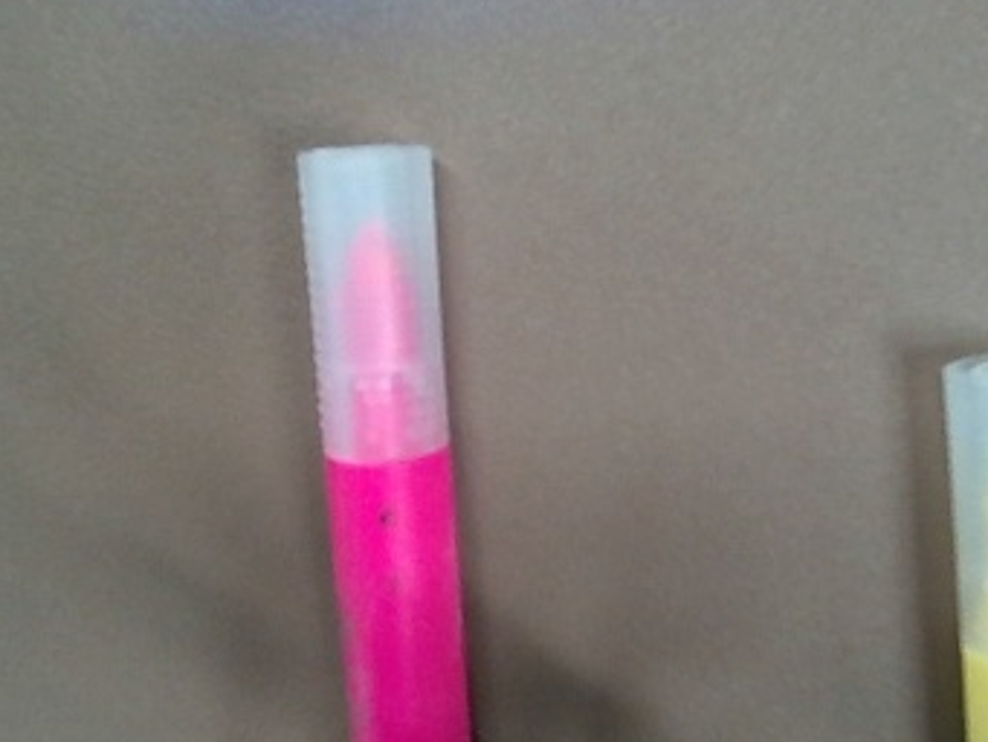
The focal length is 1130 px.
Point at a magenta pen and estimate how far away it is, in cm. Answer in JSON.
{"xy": [369, 221], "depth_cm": 12.8}
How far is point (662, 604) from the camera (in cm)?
14.4
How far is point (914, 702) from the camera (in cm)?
14.5
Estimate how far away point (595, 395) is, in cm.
13.8
